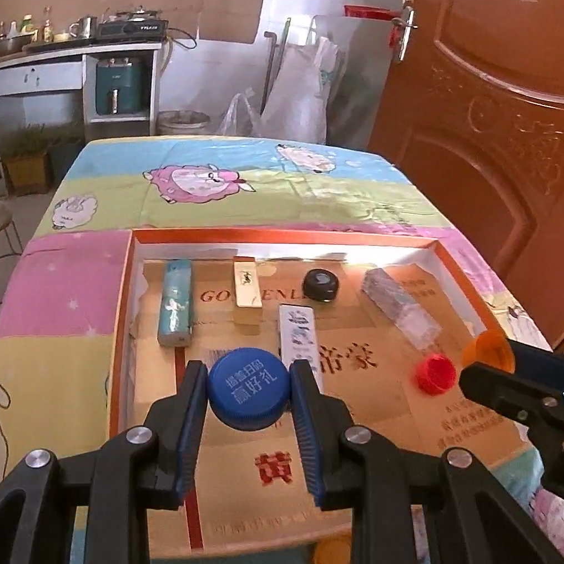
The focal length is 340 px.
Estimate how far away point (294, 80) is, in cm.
127.3
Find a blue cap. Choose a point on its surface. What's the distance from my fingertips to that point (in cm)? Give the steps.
Where the fingertips would meet: pixel (249, 371), depth: about 13.1 cm
Blue cap: pixel (248, 383), depth: about 11.4 cm
Forward = object depth - fingertip depth = 11.4 - 13.1 = -1.7 cm
Right of the fingertips: about 0.0 cm
Down from the fingertips: about 0.0 cm
Total distance = sqrt(forward^2 + right^2 + down^2) = sqrt((-1.7)^2 + 0.0^2 + 0.0^2) = 1.7 cm
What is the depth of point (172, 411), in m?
0.09
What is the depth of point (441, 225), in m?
0.43
